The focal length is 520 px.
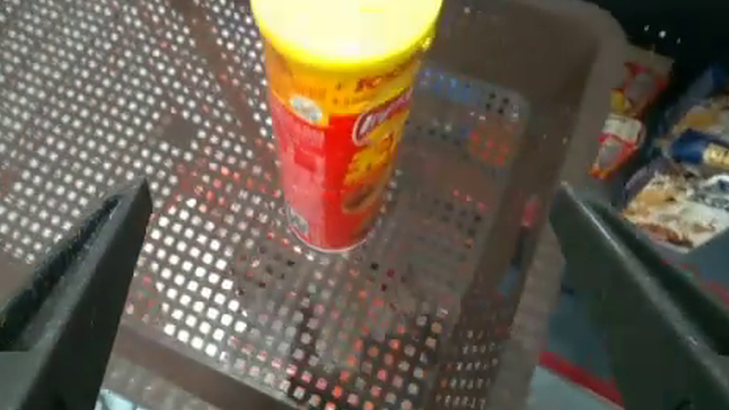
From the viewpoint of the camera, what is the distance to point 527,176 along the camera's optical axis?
13.74 inches

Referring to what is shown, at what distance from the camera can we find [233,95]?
37.4 cm

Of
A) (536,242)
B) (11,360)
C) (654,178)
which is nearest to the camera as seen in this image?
(11,360)

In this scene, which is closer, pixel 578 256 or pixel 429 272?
pixel 578 256

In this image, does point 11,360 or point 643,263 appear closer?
point 11,360

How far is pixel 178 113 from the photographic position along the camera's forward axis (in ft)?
1.19

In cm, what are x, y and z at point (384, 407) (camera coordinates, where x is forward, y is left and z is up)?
(31.3, -1.1, -12.4)

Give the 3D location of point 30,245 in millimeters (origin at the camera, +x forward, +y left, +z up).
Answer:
(316, 219, -27)

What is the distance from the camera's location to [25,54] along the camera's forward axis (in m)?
0.36

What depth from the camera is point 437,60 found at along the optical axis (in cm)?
38.8

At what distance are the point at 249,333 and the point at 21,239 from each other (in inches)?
6.50

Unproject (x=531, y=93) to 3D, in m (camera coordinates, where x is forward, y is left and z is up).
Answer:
(0.385, -0.117, 0.079)

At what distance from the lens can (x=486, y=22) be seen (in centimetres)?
36.3

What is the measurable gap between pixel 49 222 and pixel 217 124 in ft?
0.43

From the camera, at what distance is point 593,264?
0.11 meters

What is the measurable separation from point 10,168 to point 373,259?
0.26 meters

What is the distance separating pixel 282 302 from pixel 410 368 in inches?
3.58

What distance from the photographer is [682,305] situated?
0.10 meters

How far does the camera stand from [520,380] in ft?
0.85

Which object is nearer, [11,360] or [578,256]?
[11,360]

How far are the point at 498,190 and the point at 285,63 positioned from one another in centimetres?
22.4

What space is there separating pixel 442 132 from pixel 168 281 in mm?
215

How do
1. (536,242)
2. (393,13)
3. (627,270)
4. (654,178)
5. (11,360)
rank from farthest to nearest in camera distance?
(654,178) > (536,242) > (393,13) > (627,270) > (11,360)
